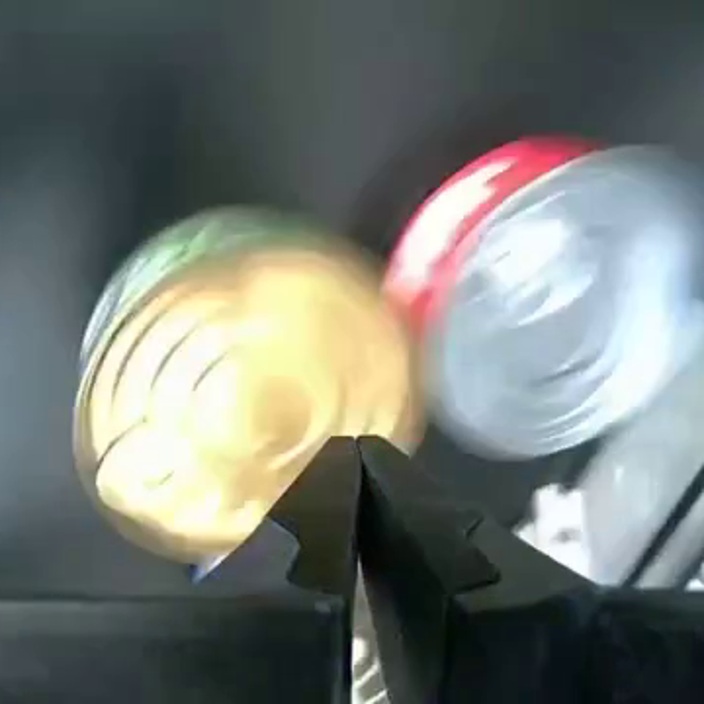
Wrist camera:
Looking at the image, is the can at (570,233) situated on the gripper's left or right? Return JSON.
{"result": "right"}
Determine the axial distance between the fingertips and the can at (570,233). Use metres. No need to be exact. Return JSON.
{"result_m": 0.08}
